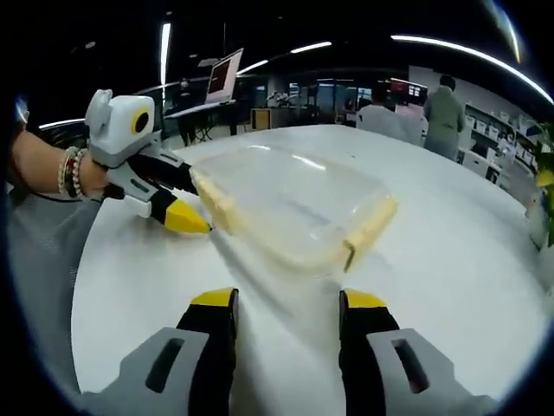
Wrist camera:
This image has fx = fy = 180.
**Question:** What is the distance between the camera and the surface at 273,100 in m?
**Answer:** The surface at 273,100 sits about 4.920 metres away.

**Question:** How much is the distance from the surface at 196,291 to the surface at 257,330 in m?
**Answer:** 0.061 metres or so.

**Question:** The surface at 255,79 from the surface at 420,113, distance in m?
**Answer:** My estimate is 4.693 metres.

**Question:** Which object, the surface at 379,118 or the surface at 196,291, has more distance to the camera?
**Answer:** The surface at 379,118 sits farther back.

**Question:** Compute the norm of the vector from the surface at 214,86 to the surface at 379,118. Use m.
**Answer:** My estimate is 1.155 metres.

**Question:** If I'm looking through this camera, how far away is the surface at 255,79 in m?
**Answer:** Approximately 4.571 metres.

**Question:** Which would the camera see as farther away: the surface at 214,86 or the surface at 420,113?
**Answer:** the surface at 420,113

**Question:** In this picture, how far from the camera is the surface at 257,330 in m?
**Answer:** 0.104 metres from the camera.

